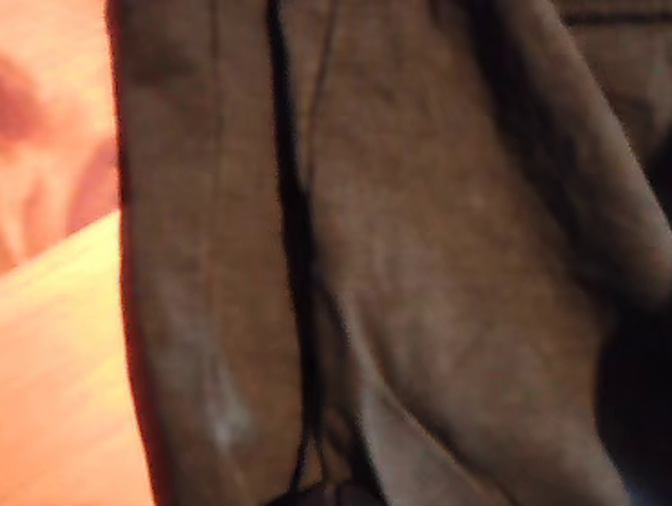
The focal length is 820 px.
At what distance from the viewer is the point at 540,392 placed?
14.3 cm

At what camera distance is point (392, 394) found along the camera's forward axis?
0.133 metres

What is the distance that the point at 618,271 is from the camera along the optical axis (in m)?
0.151

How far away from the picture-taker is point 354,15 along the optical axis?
148mm

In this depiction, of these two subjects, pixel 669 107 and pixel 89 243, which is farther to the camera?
pixel 669 107

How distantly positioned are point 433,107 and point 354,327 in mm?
44

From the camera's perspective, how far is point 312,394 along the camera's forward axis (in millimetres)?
132

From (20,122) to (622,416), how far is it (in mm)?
114

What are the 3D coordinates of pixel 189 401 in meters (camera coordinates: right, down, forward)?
(-0.022, 0.023, 0.122)

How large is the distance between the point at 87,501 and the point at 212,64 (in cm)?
7.3

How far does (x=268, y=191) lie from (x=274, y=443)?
0.042 m

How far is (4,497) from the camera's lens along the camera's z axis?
12.1 centimetres

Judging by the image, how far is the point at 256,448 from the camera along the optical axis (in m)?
0.125

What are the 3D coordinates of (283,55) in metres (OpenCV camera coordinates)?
(-0.009, -0.033, 0.142)

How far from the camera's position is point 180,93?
0.135 metres

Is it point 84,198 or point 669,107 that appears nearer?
point 84,198

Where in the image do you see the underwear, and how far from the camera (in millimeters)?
(444, 249), 145 millimeters
